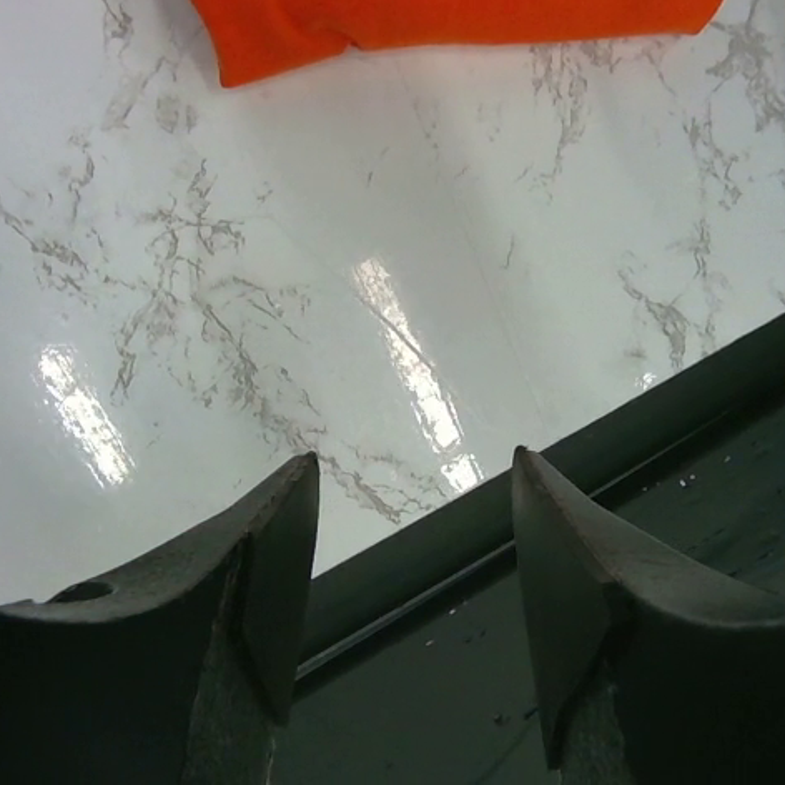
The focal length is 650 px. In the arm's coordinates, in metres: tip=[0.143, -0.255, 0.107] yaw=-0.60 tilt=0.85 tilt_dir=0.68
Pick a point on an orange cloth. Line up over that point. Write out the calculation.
Orange cloth: at (268, 29)
Where the gripper would land: (335, 421)
Gap right in the picture ≈ -0.025 m
Gap up in the picture ≈ 0.125 m
Picture right, in the arm's axes = (cos(yaw), sin(yaw)) = (cos(-0.60), sin(-0.60)) = (0.825, -0.565)
Picture up, in the arm's axes = (-sin(yaw), cos(yaw)) = (0.565, 0.825)
Move = gap right × picture right + gap up × picture up = -0.025 × (0.825, -0.565) + 0.125 × (0.565, 0.825) = (0.050, 0.117) m
Goal = tip + move = (0.143, -0.255) + (0.050, 0.117) = (0.193, -0.138) m
Distance to move = √(0.050² + 0.117²) = 0.127 m
Lined up already (within 0.02 m)? 0.127 ≥ 0.02, so no
